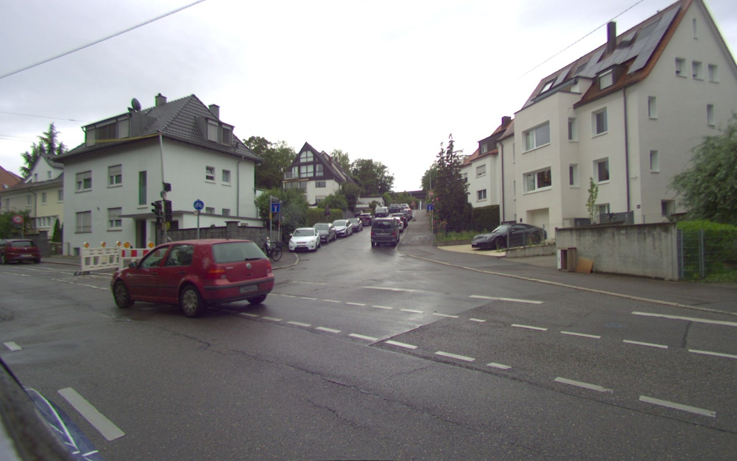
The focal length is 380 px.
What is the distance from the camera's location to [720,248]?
10.6 metres

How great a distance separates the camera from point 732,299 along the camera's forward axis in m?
7.30

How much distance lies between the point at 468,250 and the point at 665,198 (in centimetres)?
1131

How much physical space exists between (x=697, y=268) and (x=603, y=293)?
20.9ft

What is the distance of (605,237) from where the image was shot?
39.9 feet

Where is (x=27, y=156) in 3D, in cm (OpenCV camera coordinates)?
(-6423, -1352, 7327)

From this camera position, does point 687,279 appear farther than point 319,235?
No

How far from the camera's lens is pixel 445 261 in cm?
1786

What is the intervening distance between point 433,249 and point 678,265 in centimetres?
1533

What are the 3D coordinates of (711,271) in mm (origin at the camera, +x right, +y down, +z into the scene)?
(9557, 1122, 10495)

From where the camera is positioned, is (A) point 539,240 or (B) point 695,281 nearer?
(B) point 695,281

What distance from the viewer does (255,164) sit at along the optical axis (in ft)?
104

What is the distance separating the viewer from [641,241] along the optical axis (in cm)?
1100

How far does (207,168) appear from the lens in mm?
27467

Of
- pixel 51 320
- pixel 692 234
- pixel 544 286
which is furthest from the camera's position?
pixel 692 234

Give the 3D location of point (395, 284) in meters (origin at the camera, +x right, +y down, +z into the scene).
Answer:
(0.94, 1.54, 10.93)

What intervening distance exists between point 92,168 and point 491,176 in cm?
3792

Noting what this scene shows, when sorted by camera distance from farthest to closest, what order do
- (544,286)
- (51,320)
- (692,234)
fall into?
(692,234), (544,286), (51,320)

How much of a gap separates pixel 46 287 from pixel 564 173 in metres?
26.9

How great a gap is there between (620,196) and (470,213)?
1092 centimetres

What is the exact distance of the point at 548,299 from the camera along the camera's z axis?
7841mm

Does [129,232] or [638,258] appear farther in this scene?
[129,232]

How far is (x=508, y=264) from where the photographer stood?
51.6ft
